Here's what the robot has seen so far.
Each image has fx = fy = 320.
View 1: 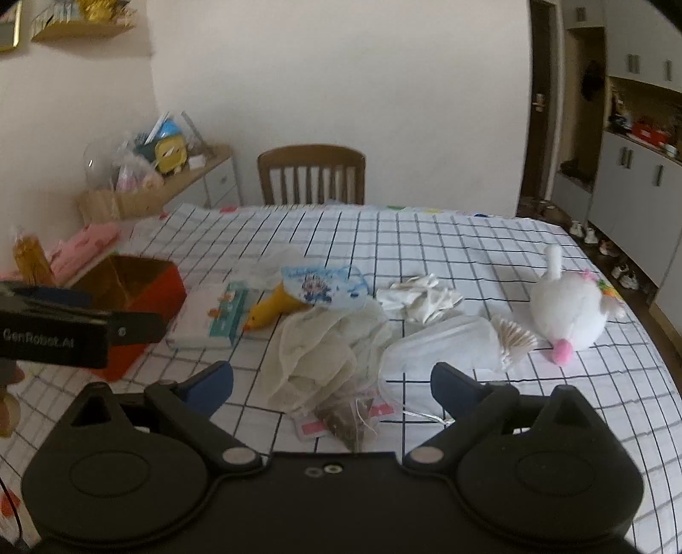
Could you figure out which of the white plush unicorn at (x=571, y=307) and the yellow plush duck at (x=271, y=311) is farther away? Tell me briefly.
The yellow plush duck, it's more distant.

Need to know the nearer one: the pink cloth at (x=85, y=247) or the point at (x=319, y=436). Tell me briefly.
Should be the point at (x=319, y=436).

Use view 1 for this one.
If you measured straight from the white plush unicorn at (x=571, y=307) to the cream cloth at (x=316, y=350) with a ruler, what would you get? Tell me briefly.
approx 280 millimetres

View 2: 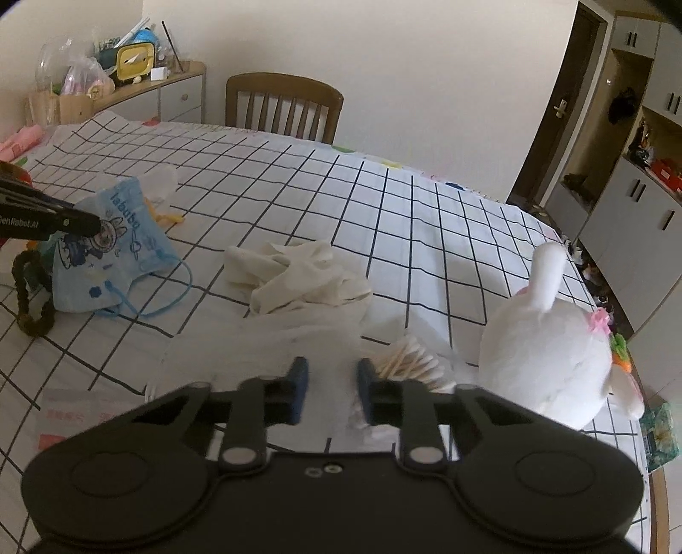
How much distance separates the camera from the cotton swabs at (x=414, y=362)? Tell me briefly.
That's 191 millimetres.

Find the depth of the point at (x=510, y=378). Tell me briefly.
Its depth is about 163 millimetres.

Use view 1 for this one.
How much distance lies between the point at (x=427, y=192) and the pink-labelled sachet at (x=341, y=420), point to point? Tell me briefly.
I'd say 1220 millimetres.

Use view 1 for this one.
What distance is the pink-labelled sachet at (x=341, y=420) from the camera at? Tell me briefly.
Estimated at 254 millimetres.

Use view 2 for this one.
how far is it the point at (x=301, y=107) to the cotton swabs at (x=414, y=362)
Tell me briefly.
1024 millimetres

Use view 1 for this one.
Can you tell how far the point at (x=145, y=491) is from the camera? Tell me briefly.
Approximately 40 millimetres.

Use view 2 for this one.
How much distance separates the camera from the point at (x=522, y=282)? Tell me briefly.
Its depth is about 312 millimetres.

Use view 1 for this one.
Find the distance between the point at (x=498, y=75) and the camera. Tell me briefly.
It's roughly 931 millimetres from the lens.

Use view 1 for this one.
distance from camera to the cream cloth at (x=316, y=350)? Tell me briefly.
295 millimetres.

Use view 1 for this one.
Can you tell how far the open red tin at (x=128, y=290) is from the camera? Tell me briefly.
Roughly 468 millimetres.

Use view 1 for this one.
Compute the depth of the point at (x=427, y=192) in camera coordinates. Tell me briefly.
Approximately 1280 millimetres.

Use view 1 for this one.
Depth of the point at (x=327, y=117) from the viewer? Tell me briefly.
About 1125 millimetres from the camera.

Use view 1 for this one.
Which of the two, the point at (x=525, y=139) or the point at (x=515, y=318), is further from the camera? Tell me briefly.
My answer is the point at (x=525, y=139).

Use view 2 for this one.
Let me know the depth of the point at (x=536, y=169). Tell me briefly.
Somewhere near 2320 millimetres.

